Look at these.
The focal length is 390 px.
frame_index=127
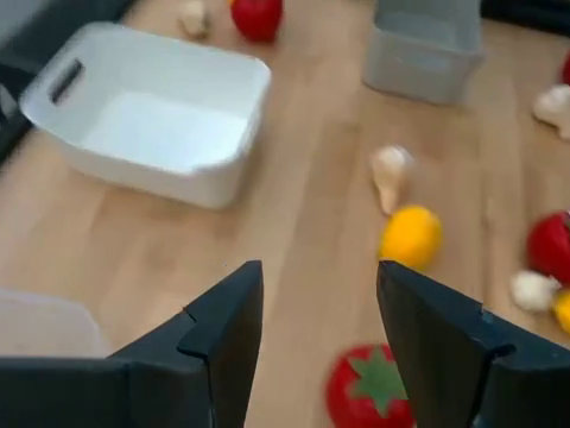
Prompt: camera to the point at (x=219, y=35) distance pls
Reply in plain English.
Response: Estimated at 51.8 centimeters.

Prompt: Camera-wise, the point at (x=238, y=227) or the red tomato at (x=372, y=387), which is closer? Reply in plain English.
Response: The red tomato at (x=372, y=387) is in front.

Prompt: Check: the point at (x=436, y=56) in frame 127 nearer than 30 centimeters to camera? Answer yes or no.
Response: no

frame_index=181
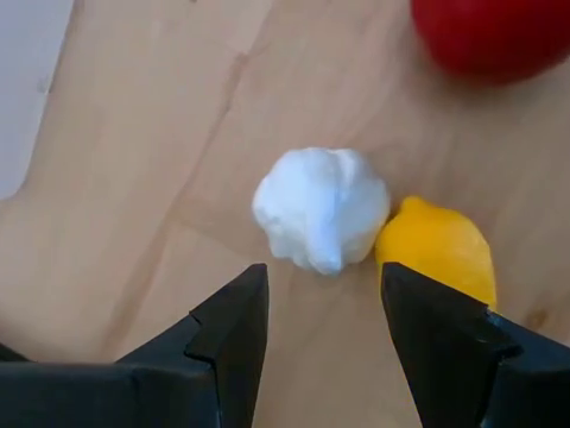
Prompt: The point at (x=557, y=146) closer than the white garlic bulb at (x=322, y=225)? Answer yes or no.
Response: no

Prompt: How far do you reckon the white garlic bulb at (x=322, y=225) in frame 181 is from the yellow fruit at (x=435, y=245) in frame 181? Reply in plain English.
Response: About 4.5 centimeters, straight-line.

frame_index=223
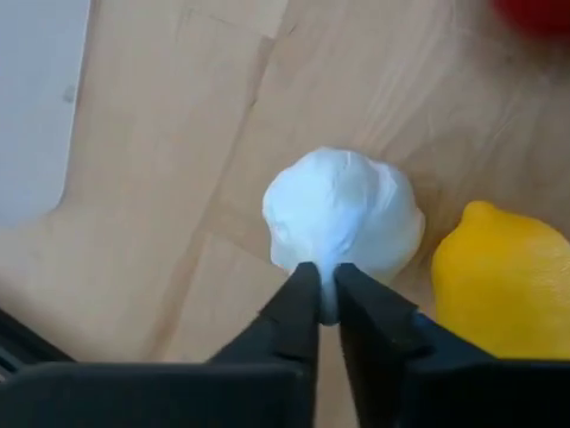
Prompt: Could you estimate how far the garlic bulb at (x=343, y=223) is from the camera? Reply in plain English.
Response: About 11.7 centimeters from the camera.

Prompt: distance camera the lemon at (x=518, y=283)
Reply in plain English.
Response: Its depth is about 11.1 centimeters.

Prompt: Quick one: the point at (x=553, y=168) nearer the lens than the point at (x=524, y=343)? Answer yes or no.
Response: no

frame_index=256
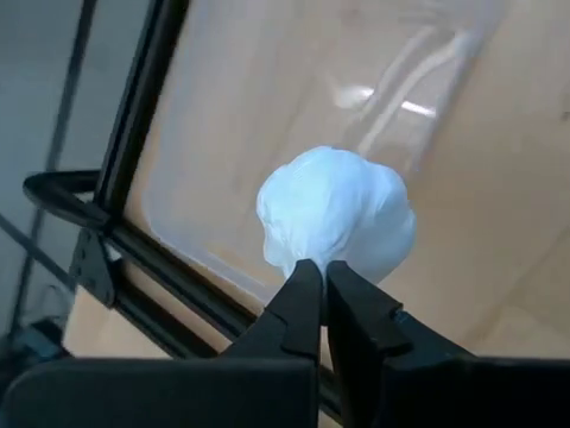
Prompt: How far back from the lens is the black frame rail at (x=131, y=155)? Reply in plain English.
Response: 33.0 centimeters, roughly.

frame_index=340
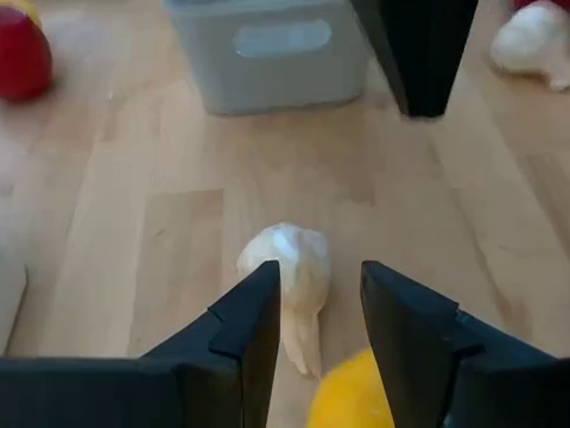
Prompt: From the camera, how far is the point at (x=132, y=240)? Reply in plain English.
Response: Looks like 22.6 centimeters.

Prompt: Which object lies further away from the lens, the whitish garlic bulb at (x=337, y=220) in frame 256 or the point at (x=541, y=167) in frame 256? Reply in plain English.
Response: The point at (x=541, y=167) in frame 256 is further.

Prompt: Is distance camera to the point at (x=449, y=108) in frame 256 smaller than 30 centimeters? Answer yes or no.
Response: yes

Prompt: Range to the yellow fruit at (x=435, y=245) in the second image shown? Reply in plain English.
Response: The depth is 14.8 centimeters.

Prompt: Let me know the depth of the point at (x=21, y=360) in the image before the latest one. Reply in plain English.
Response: The point at (x=21, y=360) in the image before the latest one sits about 166.6 centimeters away.

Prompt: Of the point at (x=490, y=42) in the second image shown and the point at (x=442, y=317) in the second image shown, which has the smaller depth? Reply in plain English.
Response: The point at (x=442, y=317) in the second image shown is closest.

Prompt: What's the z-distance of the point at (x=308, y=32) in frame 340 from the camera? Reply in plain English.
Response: Its depth is about 23.1 centimeters.

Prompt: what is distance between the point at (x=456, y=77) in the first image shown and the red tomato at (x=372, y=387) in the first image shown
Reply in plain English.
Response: 36.2 centimeters

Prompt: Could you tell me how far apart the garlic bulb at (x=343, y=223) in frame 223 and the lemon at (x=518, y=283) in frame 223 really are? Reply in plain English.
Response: About 5.3 centimeters, straight-line.

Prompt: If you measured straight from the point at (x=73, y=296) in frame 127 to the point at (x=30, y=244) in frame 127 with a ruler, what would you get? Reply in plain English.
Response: Roughly 7.0 centimeters.

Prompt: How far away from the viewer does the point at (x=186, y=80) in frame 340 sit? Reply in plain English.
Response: About 30.6 centimeters from the camera.

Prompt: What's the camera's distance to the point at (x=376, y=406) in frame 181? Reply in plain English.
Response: The camera is 19.9 centimeters from the point at (x=376, y=406) in frame 181.

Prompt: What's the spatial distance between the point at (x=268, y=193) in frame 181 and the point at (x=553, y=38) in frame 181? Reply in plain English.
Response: Roughly 11.1 centimeters in a straight line.

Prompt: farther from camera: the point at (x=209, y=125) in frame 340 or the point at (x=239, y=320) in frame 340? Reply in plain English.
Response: The point at (x=209, y=125) in frame 340 sits farther back.

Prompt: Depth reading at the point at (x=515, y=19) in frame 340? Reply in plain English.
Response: The camera is 26.7 centimeters from the point at (x=515, y=19) in frame 340.

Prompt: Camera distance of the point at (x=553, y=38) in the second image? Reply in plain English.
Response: Maybe 12.1 centimeters.

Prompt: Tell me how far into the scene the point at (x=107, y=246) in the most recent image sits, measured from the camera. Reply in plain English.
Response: Its depth is about 22.5 centimeters.

